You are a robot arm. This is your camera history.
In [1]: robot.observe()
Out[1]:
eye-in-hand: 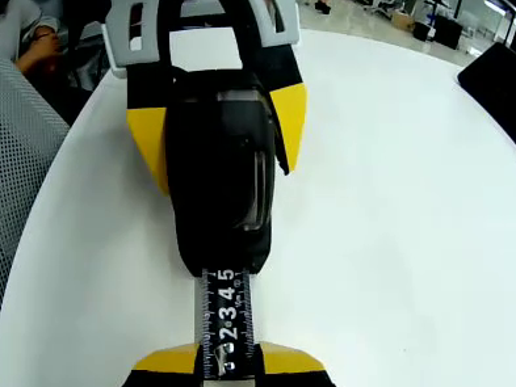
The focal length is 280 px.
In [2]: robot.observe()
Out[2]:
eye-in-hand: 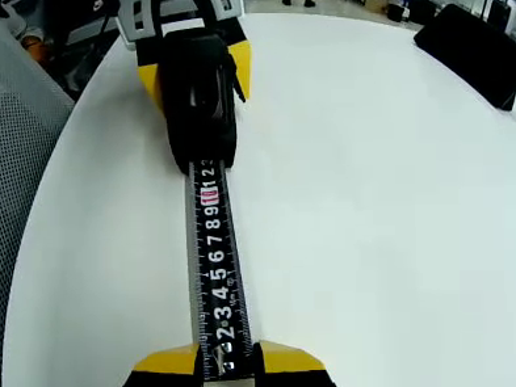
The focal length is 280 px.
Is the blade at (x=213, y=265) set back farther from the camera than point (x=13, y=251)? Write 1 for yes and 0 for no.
0
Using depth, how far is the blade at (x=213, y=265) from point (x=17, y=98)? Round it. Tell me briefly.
As the crow flies, the blade at (x=213, y=265) to point (x=17, y=98) is 26 cm.
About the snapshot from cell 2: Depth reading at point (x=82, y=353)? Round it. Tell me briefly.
Point (x=82, y=353) has a depth from the camera of 11 cm.
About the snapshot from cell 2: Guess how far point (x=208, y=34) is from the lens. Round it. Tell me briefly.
Point (x=208, y=34) appears at a camera distance of 15 cm.
